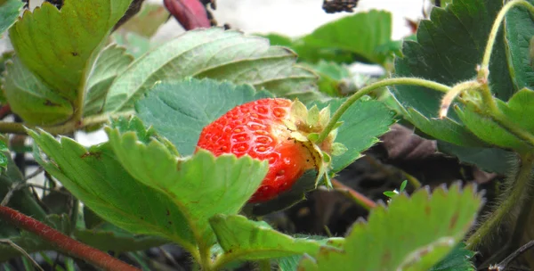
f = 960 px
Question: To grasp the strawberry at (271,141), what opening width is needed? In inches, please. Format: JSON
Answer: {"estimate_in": 1}

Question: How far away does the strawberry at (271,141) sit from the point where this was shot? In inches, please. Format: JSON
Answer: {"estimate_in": 8}

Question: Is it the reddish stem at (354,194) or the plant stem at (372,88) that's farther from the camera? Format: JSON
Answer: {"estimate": "reddish stem"}

